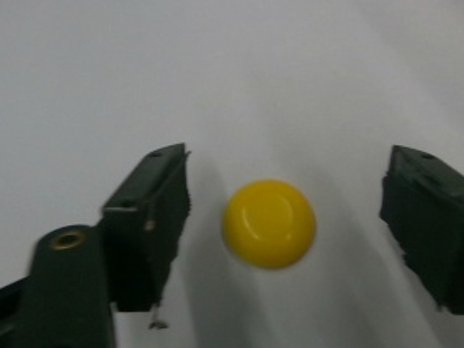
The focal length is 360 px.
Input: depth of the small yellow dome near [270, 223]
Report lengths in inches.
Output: 4.3 in
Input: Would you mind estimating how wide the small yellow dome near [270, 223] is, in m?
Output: 0.029 m
